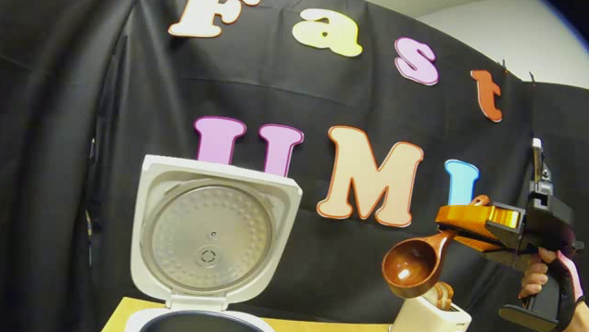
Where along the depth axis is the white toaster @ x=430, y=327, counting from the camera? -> Estimated at 58.6 centimeters.
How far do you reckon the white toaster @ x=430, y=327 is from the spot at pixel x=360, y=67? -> Roughly 86.9 centimeters in a straight line.
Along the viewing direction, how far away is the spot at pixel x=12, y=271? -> 38.5 centimeters or so.
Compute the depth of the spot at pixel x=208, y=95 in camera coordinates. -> The depth is 86.2 centimeters.
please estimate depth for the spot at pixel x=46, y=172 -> Close to 51.2 centimeters.
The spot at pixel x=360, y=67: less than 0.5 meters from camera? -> No.
